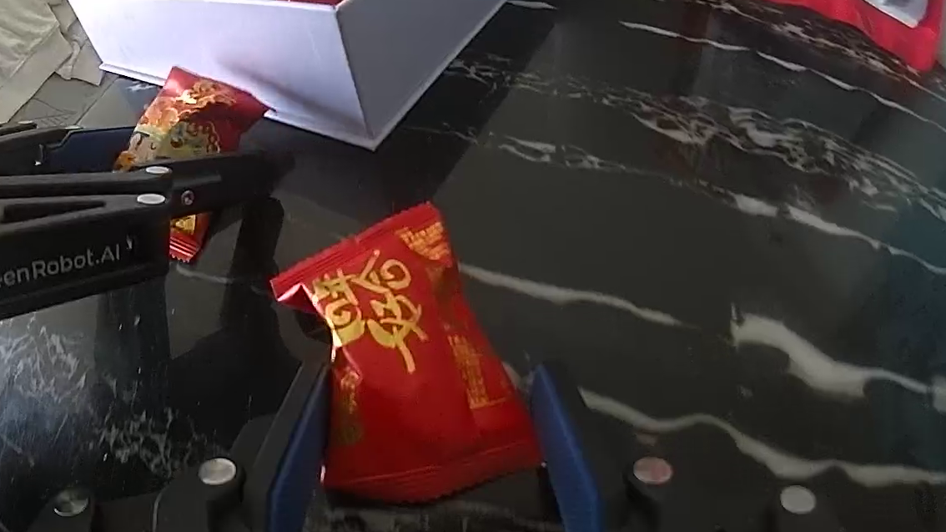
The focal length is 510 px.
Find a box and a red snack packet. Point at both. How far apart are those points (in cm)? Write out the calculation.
Box: at (336, 52), depth ~ 15.5 cm
Red snack packet: at (429, 418), depth ~ 10.4 cm
Difference in the image plane ~ 10.2 cm
Depth difference = 15.5 - 10.4 = 5.1 cm
Distance = sqrt(difference in the image plane**2 + depth difference**2) = sqrt(10.2**2 + 5.1**2) = 11.4 cm
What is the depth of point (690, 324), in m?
0.132
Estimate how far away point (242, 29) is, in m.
0.167
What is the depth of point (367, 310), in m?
0.114
